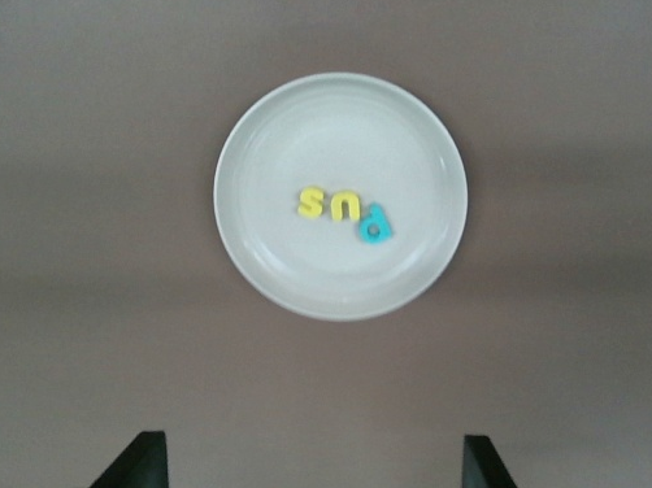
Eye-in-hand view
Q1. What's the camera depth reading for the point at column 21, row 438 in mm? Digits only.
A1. 541

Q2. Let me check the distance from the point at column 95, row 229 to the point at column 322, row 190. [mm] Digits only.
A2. 203

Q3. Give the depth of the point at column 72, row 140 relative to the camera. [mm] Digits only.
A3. 420

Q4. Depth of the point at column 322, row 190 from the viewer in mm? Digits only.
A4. 412

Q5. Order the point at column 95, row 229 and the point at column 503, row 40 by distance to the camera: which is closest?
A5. point at column 503, row 40

